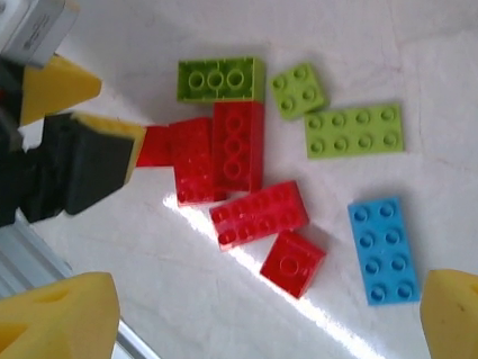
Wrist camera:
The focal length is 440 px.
Sorting the upturned green brick @ (221, 79) and the small red brick @ (291, 262) by pixel row counted from the top, smallest first, which ends up first in the list: the upturned green brick @ (221, 79) or the small red brick @ (291, 262)?
the upturned green brick
Suppose another picture is butted against this photo's left edge. Is the green plate @ (354, 128) nearer that shared border than the opposite edge?
no
